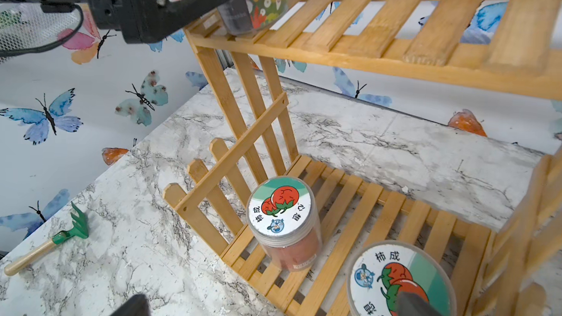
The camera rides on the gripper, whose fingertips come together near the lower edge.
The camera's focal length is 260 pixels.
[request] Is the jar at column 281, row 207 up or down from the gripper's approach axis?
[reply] down
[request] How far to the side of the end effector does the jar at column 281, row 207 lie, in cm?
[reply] 1.5cm right
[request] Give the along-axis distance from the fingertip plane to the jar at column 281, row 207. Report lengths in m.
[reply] 0.186m
